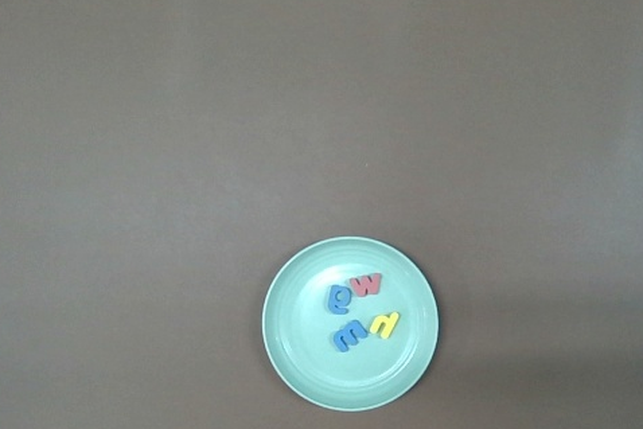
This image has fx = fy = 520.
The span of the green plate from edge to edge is 20.2 centimeters.
